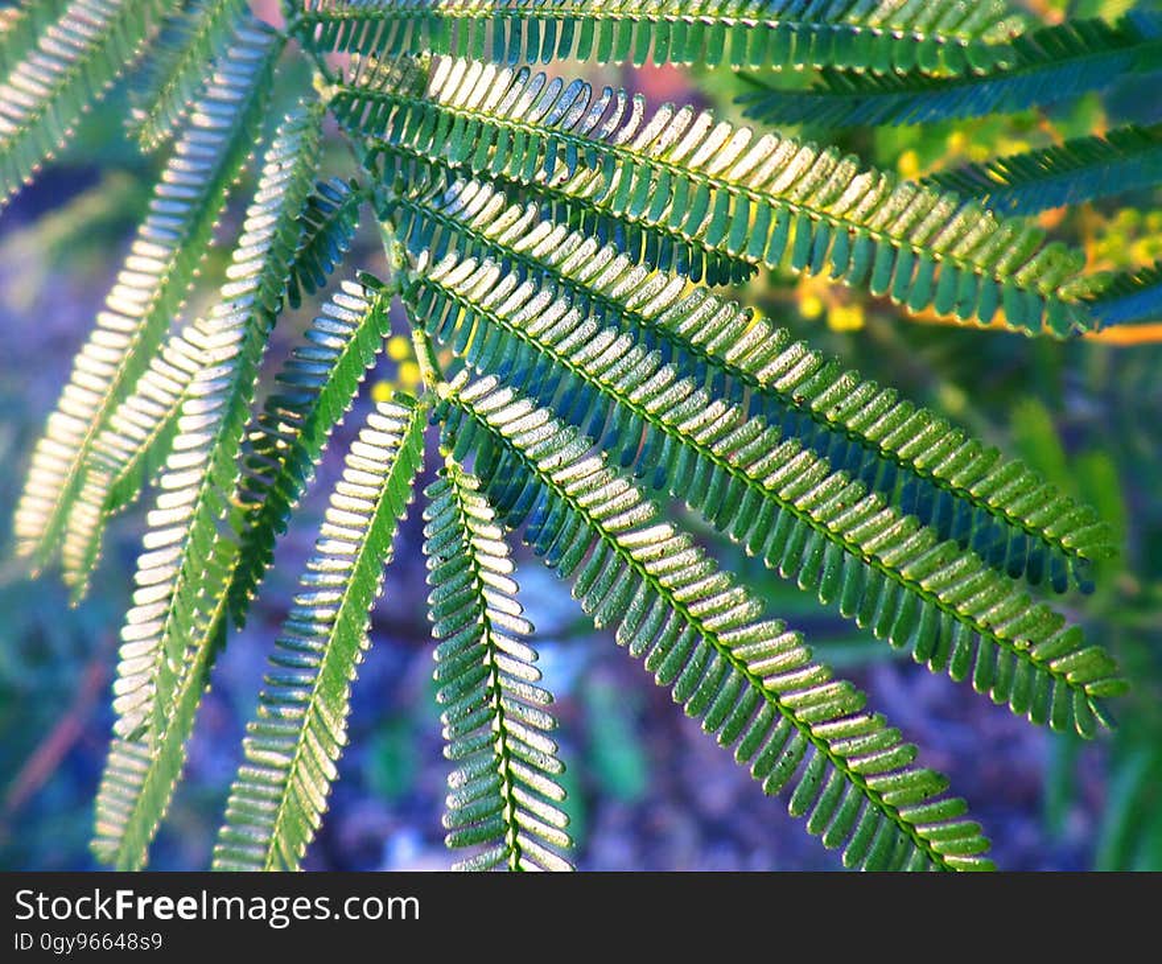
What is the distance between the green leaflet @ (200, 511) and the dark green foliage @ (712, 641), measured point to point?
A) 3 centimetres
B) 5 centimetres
A) 3 centimetres
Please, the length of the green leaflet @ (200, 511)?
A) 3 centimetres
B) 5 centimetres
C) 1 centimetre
B) 5 centimetres
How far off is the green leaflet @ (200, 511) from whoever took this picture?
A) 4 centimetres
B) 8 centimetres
B) 8 centimetres
